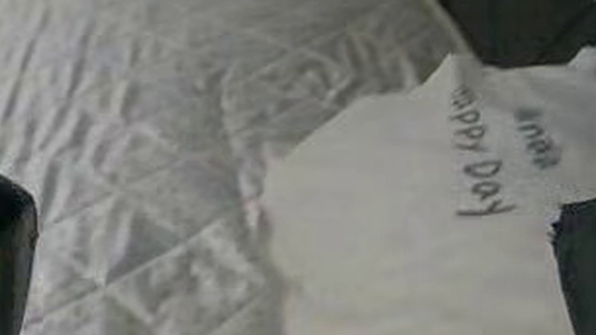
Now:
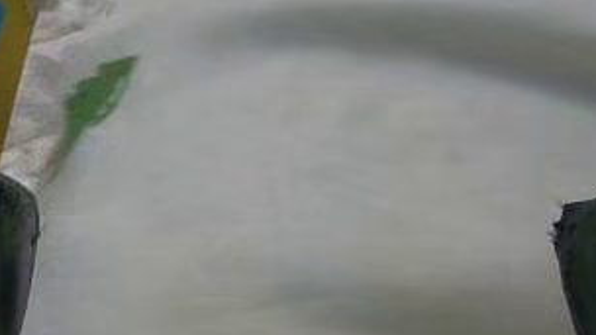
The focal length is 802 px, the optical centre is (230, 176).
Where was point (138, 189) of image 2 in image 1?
out of view
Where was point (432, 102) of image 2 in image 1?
out of view
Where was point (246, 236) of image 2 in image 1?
out of view
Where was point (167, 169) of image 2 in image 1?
out of view
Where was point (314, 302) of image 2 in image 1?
out of view
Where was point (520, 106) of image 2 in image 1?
out of view
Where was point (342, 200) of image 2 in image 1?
out of view
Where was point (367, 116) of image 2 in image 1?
out of view
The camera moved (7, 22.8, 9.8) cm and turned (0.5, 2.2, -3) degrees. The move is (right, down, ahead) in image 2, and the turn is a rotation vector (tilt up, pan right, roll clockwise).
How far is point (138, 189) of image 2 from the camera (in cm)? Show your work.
Match in image 1: out of view, so can't triangulate
Depth ≈ 19.9 cm
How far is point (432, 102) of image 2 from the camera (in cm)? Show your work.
Match in image 1: out of view, so can't triangulate
Depth ≈ 17.1 cm
